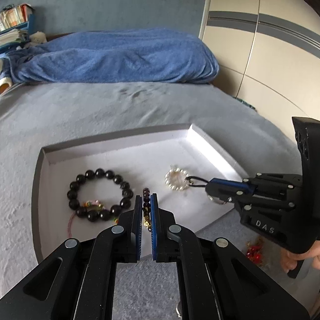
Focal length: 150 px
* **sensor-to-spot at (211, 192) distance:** 181 mm
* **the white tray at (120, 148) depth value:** 259 mm
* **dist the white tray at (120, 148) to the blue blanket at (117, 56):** 679 mm
